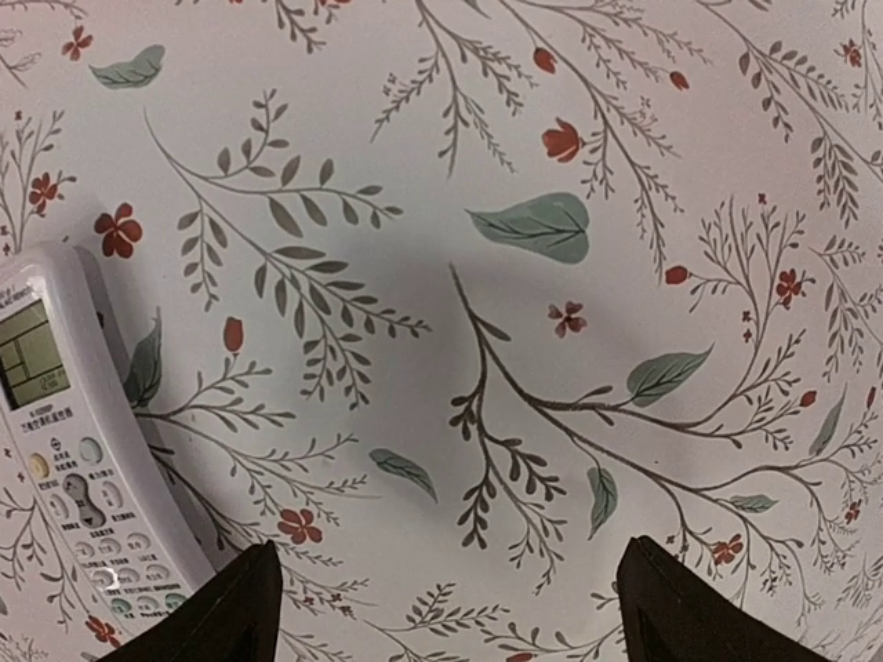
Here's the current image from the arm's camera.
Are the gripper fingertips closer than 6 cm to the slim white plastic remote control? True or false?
false

